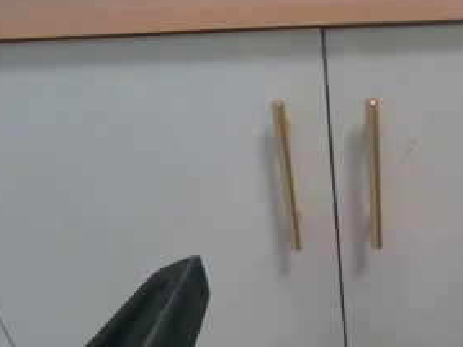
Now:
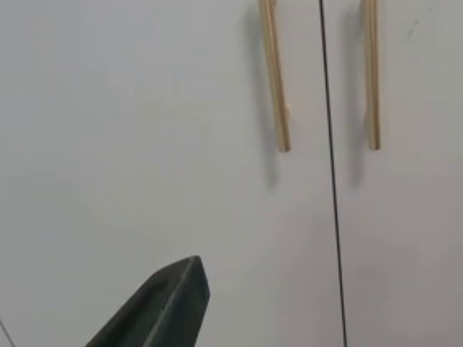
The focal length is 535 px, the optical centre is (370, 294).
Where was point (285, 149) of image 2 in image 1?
[297, 248]
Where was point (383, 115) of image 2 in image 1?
[385, 214]
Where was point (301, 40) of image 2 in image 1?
[311, 154]
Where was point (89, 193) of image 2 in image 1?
[118, 278]
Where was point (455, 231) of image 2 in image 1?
[450, 308]
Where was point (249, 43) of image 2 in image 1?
[265, 157]
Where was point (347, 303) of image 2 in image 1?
out of view
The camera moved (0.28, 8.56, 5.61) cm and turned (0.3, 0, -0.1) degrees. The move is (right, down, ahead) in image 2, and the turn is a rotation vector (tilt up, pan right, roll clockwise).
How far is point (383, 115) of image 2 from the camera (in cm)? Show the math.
Same point in image 1: (385, 214)
Lens distortion: small
Without the rotation = (385, 214) rotated by (-0.3, 0, 0.1) degrees = (385, 217)
Parallax in y = 217 - 115 = 102 px
Pixels from centre = 217 - 294 = -77 px
Depth = (focal length * move down - pixels from centre * move ahead) / parallax = (535 * 8.56 - (-77) * 5.61) / 102 = (4579.6 - (-431.97)) / 102 = 5011.57 / 102 = 49.1 cm
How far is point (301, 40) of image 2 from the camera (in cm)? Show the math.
Same point in image 1: (311, 154)
Lens distortion: small
Without the rotation = (311, 154) rotated by (-0.3, 0, 0.1) degrees = (311, 157)
Parallax in y = 157 - 40 = 117 px
Pixels from centre = 157 - 294 = -137 px
Depth = (focal length * move down - pixels from centre * move ahead) / parallax = (535 * 8.56 - (-137) * 5.61) / 117 = (4579.6 - (-768.57)) / 117 = 5348.17 / 117 = 45.7 cm
